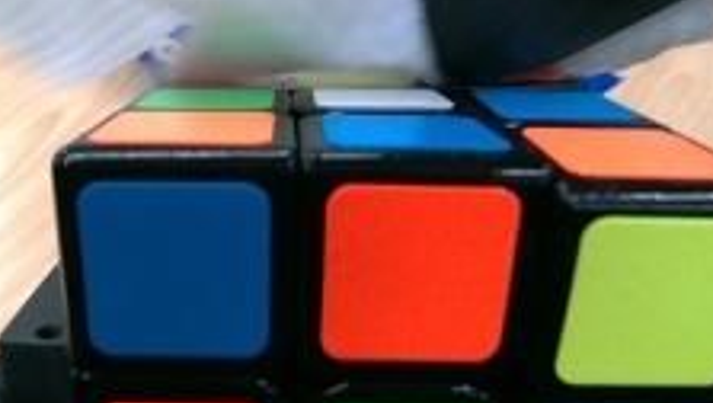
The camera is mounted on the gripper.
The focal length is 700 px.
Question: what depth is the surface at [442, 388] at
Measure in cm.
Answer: 6.6 centimetres.

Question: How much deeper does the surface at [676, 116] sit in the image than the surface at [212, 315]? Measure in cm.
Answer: 25.9 centimetres.

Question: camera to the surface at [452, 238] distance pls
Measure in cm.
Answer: 6.1 centimetres.

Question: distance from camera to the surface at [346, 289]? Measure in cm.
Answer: 6.2 centimetres.

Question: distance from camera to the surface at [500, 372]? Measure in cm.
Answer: 6.6 centimetres.

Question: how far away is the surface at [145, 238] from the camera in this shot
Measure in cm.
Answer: 6.0 centimetres.

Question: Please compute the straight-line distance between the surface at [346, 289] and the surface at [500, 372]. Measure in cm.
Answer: 1.7 centimetres.

